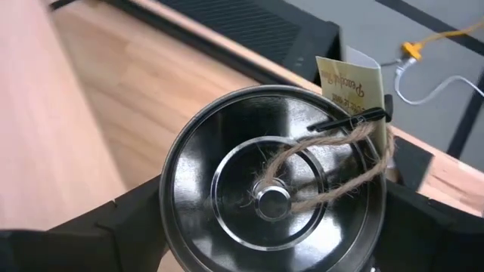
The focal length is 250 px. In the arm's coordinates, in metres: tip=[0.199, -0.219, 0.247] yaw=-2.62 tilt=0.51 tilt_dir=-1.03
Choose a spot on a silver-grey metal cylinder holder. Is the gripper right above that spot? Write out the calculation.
Silver-grey metal cylinder holder: pixel (267, 190)
Where the gripper would land: (263, 179)
Gap right in the picture ≈ -0.002 m
Gap up in the picture ≈ -0.003 m
Picture right, in the arm's axes = (cos(yaw), sin(yaw)) = (cos(-2.62), sin(-2.62)) = (-0.867, -0.498)
Picture up, in the arm's axes = (-sin(yaw), cos(yaw)) = (0.498, -0.867)
Move = gap right × picture right + gap up × picture up = -0.002 × (-0.867, -0.498) + (-0.003) × (0.498, -0.867) = (0.000, 0.004) m
New position = tip + move = (0.199, -0.219) + (0.000, 0.004) = (0.199, -0.215) m
Length of the move = √(0.000² + 0.004²) = 0.004 m
Lined up (within 0.02 m)? 0.004 < 0.02, so yes
